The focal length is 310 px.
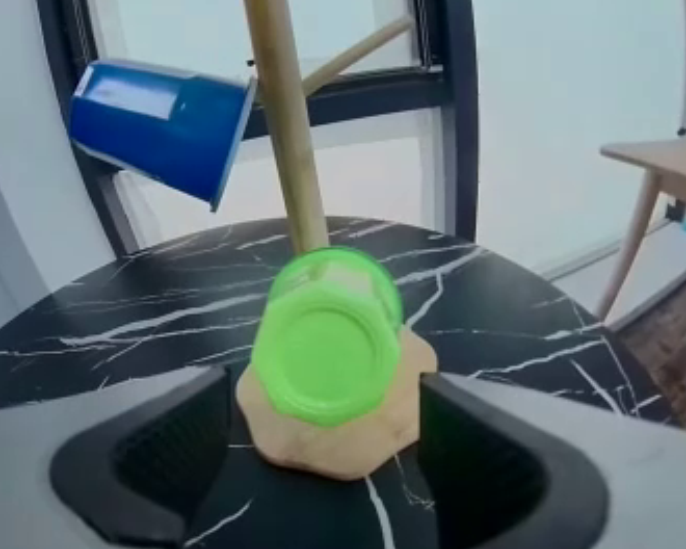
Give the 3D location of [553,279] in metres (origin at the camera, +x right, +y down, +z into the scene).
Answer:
(0.943, 0.051, 1.282)

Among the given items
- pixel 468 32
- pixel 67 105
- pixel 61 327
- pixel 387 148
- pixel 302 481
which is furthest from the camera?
pixel 387 148

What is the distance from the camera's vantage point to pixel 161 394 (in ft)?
0.273

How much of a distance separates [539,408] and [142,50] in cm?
88.4

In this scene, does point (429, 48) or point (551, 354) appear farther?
point (429, 48)

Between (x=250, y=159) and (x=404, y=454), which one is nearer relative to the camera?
(x=404, y=454)

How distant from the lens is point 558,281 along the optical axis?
4.194ft

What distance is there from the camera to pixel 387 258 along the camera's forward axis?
0.398m

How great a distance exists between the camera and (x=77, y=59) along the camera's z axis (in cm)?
43.2

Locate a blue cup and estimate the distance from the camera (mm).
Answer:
(159, 127), 109 mm

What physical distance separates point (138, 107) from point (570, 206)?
144.1 cm

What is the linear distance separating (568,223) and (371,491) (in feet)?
4.519

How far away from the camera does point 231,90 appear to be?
0.383 ft

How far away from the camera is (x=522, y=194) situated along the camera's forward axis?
99.6 cm

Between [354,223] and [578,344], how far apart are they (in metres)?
0.344

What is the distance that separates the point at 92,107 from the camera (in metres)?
0.099

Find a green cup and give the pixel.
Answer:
(325, 331)

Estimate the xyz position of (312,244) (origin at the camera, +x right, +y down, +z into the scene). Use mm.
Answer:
(-17, -17, 173)

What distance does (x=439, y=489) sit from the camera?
0.095m
